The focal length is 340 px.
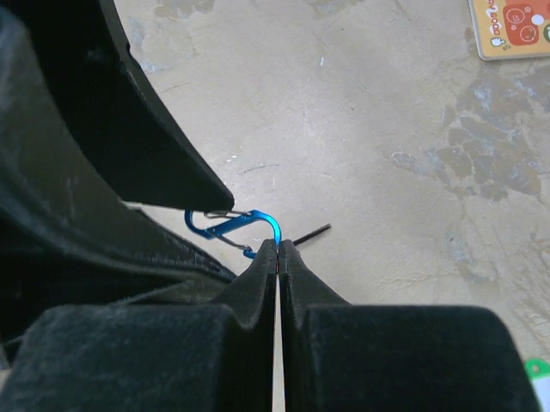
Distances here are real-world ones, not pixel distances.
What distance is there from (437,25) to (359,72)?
0.085 m

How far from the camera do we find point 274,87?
0.296m

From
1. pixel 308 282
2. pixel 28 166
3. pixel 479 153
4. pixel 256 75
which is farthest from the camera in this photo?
pixel 256 75

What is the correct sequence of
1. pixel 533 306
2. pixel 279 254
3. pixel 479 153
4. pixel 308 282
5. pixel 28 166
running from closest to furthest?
pixel 28 166 → pixel 308 282 → pixel 279 254 → pixel 533 306 → pixel 479 153

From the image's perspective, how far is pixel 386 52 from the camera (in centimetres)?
29.5

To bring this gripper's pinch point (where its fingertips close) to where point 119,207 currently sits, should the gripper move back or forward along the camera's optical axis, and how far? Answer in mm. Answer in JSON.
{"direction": "back", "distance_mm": 73}

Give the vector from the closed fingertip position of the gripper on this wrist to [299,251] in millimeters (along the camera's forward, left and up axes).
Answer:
(112, -16, -16)

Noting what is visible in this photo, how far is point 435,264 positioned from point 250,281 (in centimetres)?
20.1

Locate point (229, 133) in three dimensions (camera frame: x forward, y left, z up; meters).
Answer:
(0.289, 0.044, 0.066)

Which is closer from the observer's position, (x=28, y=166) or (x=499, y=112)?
(x=28, y=166)

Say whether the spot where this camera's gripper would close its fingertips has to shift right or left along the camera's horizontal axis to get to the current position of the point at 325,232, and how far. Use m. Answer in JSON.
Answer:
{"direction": "right", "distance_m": 0.036}

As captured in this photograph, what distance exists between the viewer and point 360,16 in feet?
1.004

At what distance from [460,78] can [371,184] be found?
12.3 centimetres

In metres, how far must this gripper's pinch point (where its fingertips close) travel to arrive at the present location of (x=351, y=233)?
0.126

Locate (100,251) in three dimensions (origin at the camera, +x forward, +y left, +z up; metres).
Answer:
(0.067, 0.036, -0.008)

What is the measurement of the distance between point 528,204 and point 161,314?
0.988 feet

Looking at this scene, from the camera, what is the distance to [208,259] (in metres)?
0.116

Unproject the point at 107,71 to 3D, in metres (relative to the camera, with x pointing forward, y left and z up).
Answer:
(0.100, 0.052, 0.042)

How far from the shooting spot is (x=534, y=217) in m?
0.254

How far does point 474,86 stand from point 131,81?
28.3cm

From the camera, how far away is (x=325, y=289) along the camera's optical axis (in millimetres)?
90

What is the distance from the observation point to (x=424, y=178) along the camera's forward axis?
268 mm

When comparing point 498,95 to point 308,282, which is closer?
point 308,282

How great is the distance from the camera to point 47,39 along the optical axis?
0.091 m

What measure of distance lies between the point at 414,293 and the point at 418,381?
240mm

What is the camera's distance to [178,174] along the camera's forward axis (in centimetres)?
13.9

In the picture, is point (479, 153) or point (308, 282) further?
point (479, 153)
